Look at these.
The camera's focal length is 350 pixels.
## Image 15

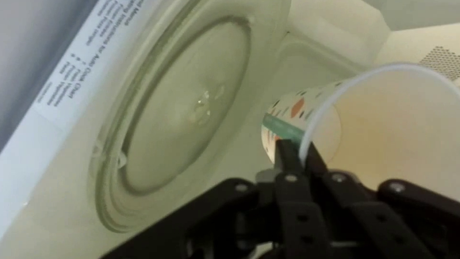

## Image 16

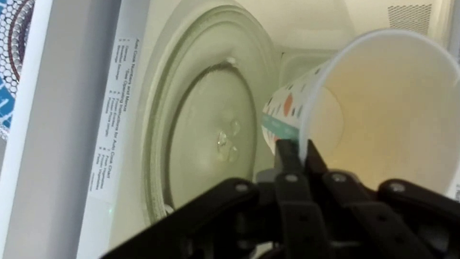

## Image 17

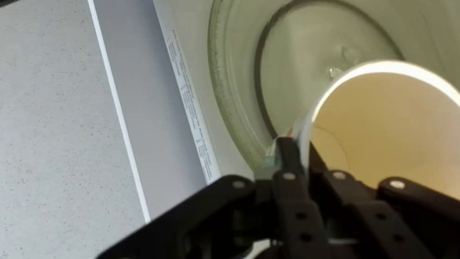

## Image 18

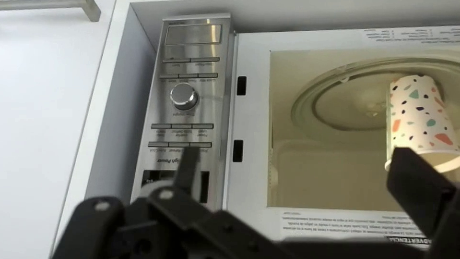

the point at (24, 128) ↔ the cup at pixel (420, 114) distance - 46.2 centimeters.
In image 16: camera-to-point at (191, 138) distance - 32.6 centimeters.
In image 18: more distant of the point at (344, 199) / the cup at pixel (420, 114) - The point at (344, 199).
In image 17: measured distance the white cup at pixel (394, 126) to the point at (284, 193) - 11.6 centimeters.
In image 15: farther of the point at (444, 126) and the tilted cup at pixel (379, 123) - The tilted cup at pixel (379, 123).
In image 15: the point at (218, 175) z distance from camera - 49.5 centimeters.
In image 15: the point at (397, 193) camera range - 11.7 centimeters.
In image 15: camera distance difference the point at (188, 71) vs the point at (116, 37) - 7.1 centimeters.
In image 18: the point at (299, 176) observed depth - 69.0 centimeters.
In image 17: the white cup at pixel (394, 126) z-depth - 20.2 centimeters.
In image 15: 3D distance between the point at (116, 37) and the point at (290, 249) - 16.1 centimeters.
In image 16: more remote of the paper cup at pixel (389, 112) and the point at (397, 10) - The point at (397, 10).
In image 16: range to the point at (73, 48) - 26.5 centimeters.
